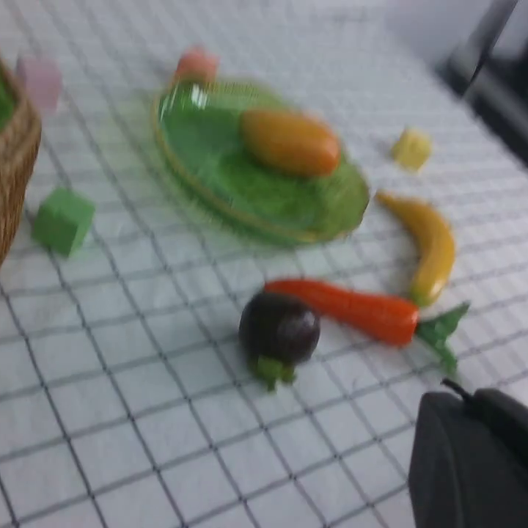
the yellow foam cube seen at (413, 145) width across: 4 cm
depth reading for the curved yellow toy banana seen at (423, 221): 72 cm
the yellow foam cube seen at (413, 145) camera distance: 85 cm
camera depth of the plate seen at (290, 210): 69 cm
